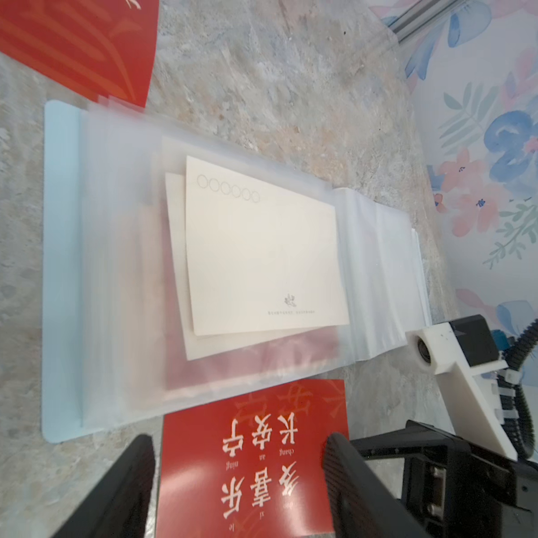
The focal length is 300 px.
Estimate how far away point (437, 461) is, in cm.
19.4
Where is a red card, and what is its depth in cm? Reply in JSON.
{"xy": [87, 41], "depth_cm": 15.5}
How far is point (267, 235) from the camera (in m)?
0.197
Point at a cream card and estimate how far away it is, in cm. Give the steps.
Location: (263, 266)
Opposite edges: (259, 180), (270, 330)
Size in pixels = √((270 − 259)² + (330 − 180)²) = 150 px
True size ≈ 9.3 cm
Depth = focal length × true size / size in pixels = 300 × 9.3 / 150 = 18.6 cm
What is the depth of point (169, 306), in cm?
14.5
